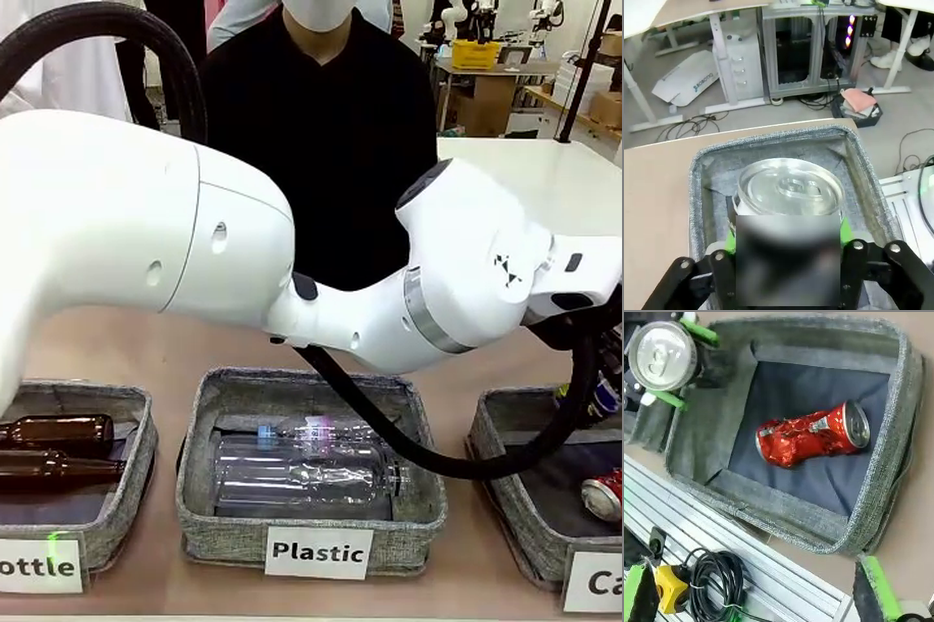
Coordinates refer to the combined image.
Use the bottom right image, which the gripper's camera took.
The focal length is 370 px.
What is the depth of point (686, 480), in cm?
47.7
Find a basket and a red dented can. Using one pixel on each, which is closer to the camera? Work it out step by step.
Basket: pixel (897, 443), depth ≈ 31.8 cm
Red dented can: pixel (810, 435), depth ≈ 39.6 cm
Comparison: 31.8 < 39.6
Closer to the camera: basket
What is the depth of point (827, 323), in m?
0.354
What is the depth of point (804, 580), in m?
0.583
